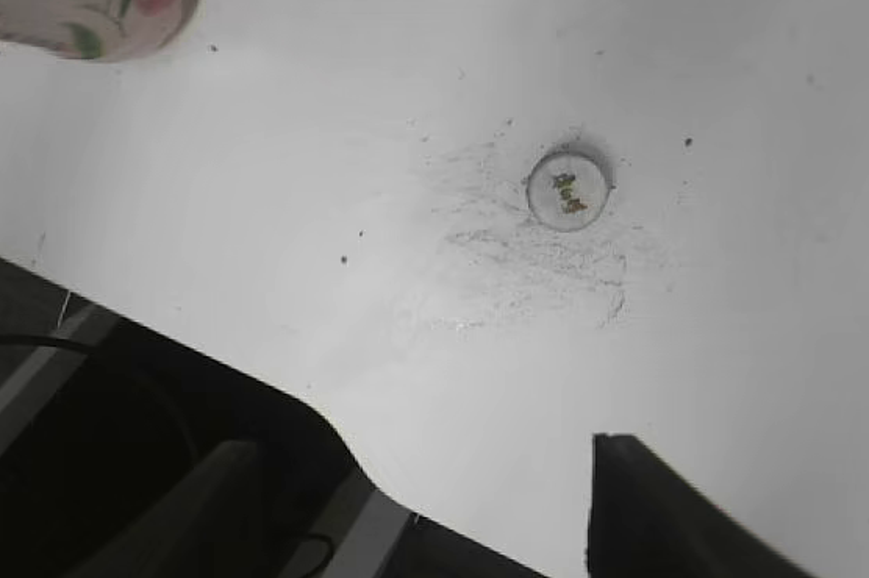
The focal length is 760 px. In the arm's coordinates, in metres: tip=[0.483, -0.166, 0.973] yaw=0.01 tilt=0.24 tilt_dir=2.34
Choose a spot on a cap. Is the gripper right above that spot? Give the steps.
Cap: at (568, 183)
Spot straight below the gripper: (499, 281)
Error right in the picture: about 0.024 m
Error up in the picture: about 0.039 m
Picture right, in the arm's axes = (cos(yaw), sin(yaw)) = (cos(0.01), sin(0.01)) = (1.000, 0.010)
Picture up, in the arm's axes = (-sin(yaw), cos(yaw)) = (-0.010, 1.000)
Move = error right * picture right + error up * picture up = 0.024 * (1.000, 0.010) + 0.039 * (-0.010, 1.000) = (0.024, 0.039) m
Goal = tip + move = (0.483, -0.166) + (0.024, 0.039) = (0.507, -0.127) m
Distance to move = sqrt(0.024^2 + 0.039^2) = 0.046 m
Lined up (within 0.02 m)? 0.046 >= 0.02, so no
